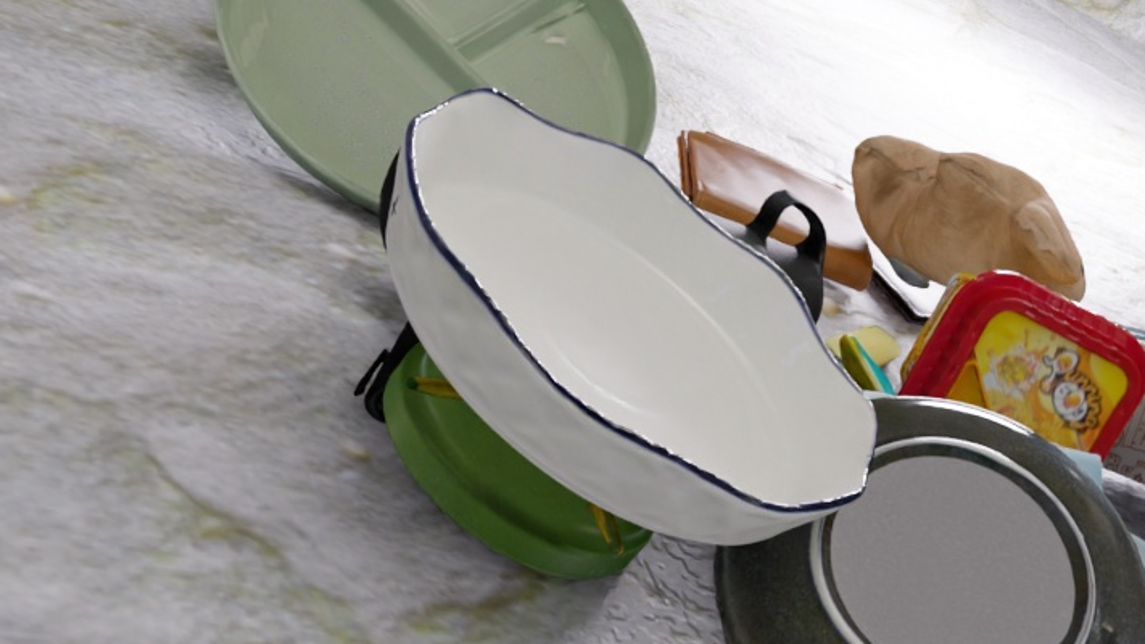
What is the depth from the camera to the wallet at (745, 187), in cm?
96.9
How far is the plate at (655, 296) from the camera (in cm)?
53.4
